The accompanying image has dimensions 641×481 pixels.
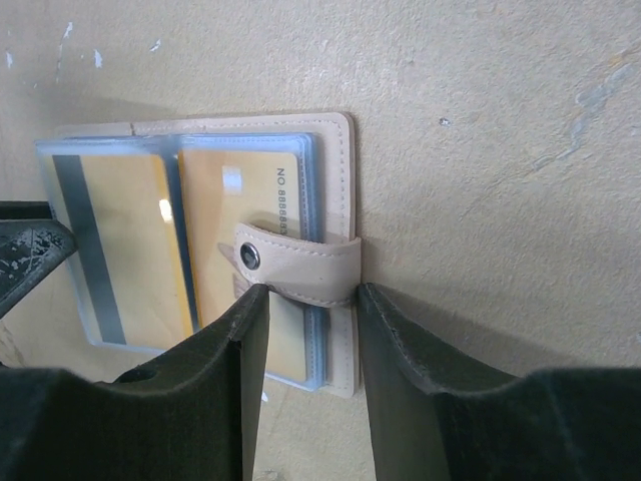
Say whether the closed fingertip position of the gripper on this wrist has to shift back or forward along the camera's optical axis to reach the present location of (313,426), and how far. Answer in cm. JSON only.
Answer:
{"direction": "forward", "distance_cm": 3.3}

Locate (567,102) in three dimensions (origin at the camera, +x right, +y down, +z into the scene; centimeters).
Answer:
(6.1, -3.4, 10.8)

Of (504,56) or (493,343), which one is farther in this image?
(493,343)

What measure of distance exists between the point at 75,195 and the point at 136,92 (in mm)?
49

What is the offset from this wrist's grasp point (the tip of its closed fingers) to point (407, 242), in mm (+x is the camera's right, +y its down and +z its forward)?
(30, -17, -10)

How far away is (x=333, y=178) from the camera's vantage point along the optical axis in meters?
0.14

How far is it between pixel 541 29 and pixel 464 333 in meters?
0.09

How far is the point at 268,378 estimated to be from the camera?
7.42 inches

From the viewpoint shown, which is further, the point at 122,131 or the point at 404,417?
the point at 122,131

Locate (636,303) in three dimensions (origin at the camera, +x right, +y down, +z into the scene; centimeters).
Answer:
(8.2, 1.6, 11.2)

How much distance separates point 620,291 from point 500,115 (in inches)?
2.20

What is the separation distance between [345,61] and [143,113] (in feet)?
0.31

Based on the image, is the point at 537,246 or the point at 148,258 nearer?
the point at 537,246

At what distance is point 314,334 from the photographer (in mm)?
158

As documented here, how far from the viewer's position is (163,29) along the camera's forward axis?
6.49 inches

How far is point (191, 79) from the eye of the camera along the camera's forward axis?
0.539 feet

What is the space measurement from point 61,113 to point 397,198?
0.17m

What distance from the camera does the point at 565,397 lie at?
0.03 m

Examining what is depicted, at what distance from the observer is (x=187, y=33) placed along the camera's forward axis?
0.524 feet

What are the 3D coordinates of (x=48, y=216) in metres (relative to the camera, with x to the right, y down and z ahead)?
(-0.115, -0.010, 0.182)

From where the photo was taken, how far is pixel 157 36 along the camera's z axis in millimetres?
167

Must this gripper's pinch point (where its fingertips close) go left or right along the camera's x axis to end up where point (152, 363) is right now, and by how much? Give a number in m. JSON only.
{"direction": "left", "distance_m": 0.029}

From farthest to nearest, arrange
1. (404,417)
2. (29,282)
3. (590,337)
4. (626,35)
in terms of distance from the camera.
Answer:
(29,282), (590,337), (626,35), (404,417)

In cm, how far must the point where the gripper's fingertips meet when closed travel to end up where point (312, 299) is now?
0.4

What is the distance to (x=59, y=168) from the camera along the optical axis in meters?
0.17

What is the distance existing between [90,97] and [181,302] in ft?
0.34

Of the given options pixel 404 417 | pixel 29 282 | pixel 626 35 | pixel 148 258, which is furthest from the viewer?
pixel 148 258
